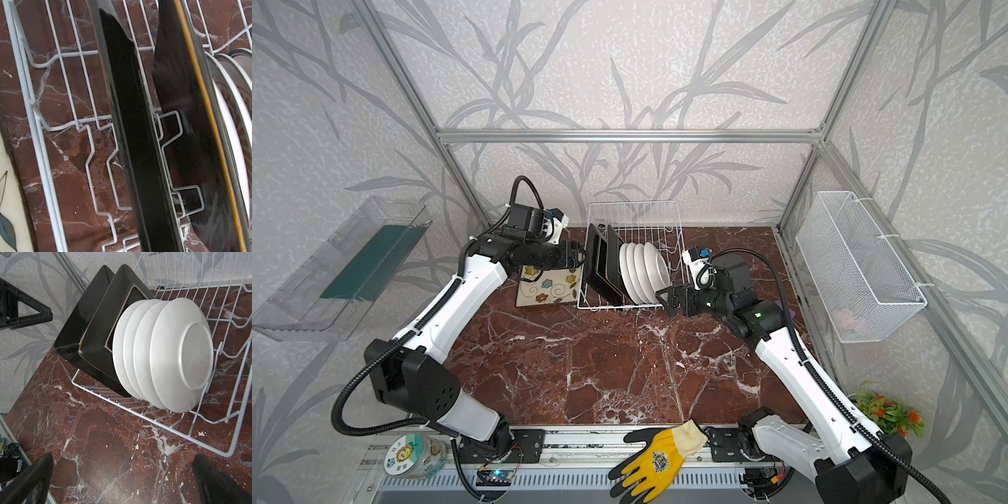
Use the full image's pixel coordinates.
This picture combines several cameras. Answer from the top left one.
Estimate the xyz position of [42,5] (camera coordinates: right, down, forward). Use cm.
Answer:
(-10.3, -14.1, 37.8)

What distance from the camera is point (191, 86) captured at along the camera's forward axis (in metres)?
0.177

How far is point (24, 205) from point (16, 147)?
0.065 metres

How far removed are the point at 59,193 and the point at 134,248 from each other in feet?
0.368

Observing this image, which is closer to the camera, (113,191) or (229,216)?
(229,216)

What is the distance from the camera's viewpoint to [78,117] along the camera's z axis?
0.352 m

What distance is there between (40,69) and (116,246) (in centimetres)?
22.4

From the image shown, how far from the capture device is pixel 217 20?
476 mm

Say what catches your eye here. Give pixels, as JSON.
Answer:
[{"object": "outer square plate", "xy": [134, 151]}]

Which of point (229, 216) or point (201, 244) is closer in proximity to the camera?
point (229, 216)

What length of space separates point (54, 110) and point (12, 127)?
5.0 centimetres

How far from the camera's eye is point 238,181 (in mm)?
147

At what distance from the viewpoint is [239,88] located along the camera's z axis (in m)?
0.224

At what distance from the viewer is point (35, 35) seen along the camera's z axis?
36.3 cm

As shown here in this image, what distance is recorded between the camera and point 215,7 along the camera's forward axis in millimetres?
481

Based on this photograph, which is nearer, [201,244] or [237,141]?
[237,141]

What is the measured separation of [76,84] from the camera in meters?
0.362

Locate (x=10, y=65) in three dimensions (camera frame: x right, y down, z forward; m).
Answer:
(-0.133, -0.064, 0.344)
